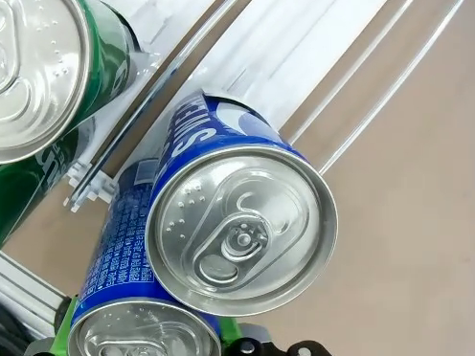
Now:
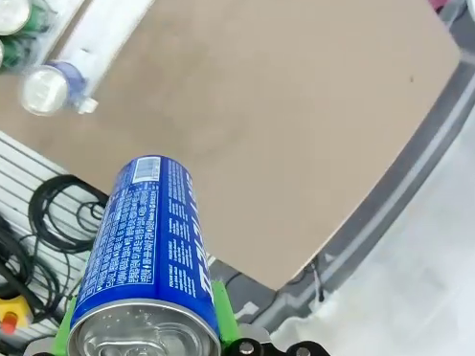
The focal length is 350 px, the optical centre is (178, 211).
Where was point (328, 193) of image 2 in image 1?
[461, 350]
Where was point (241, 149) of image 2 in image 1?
[399, 316]
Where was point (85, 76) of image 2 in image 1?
hidden
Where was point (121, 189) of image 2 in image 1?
moved
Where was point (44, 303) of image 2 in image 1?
out of view
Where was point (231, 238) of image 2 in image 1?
out of view
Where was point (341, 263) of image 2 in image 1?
hidden
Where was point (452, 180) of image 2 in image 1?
out of view
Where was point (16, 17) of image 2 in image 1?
[37, 109]
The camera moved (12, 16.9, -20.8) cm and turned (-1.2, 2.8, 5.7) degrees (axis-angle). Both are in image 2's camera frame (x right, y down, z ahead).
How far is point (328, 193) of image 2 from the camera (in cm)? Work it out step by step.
Same point in image 1: (461, 350)
Lens distortion: too large to triangulate
Estimated depth ≈ 55.4 cm
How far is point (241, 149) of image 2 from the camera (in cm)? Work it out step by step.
Same point in image 1: (399, 316)
Lens distortion: too large to triangulate
Estimated depth ≈ 50.9 cm
